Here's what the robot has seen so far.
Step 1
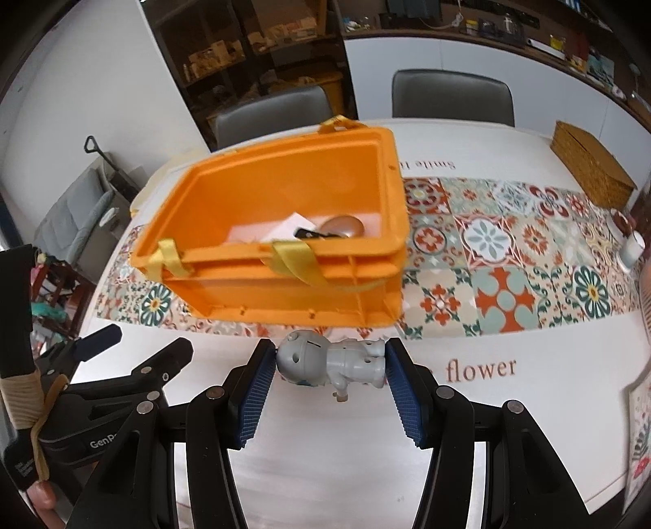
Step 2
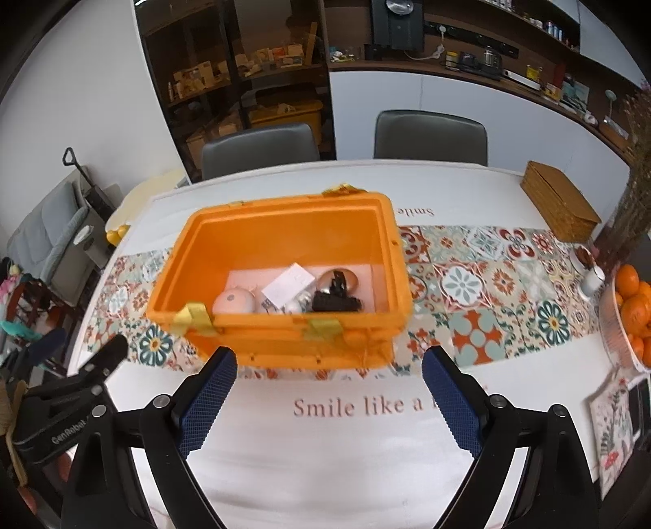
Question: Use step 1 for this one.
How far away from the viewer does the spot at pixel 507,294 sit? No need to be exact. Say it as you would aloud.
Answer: ten inches

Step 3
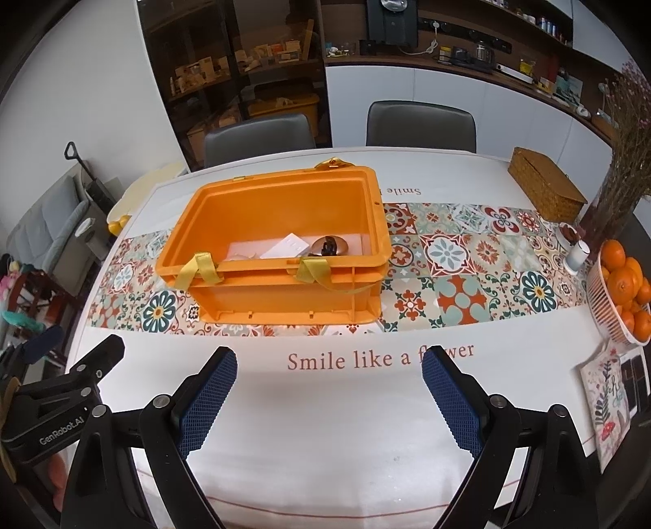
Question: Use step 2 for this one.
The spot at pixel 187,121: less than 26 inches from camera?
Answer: no

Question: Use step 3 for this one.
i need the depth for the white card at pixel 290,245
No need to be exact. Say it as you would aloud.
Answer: seventeen inches

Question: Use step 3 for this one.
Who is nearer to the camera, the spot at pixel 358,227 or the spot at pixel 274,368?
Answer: the spot at pixel 274,368

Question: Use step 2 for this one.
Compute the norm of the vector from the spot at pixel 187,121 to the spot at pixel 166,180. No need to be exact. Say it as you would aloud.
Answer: nineteen inches

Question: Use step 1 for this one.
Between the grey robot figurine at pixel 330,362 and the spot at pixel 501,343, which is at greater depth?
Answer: the spot at pixel 501,343

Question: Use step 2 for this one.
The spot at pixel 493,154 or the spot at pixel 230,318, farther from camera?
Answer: the spot at pixel 493,154

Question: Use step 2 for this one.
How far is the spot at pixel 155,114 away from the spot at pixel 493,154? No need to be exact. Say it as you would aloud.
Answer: eighty inches

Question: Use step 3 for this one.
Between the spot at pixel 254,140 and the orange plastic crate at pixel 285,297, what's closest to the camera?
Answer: the orange plastic crate at pixel 285,297

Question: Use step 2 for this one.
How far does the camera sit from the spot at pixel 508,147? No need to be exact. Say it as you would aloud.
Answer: thirty-eight inches

